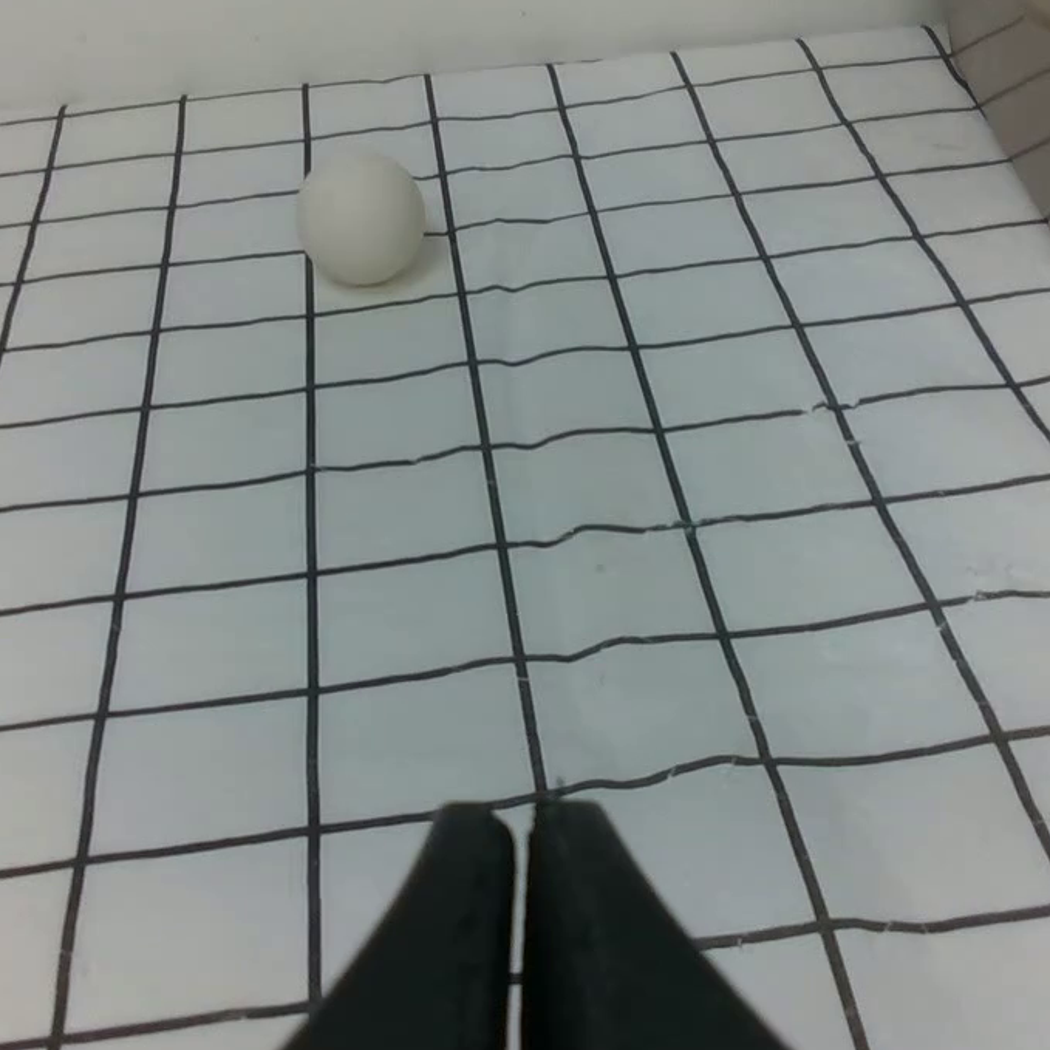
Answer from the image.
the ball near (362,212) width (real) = 4 centimeters
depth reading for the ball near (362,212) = 42 centimeters
